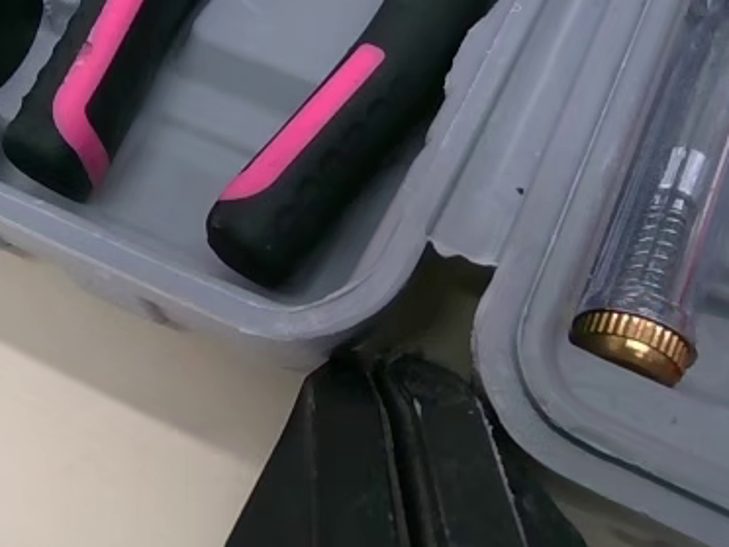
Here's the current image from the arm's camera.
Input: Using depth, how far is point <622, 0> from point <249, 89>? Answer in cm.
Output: 5.0cm
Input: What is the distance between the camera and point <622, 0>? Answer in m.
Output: 0.104m
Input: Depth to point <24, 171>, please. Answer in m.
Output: 0.101m
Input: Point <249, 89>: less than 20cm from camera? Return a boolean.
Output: true
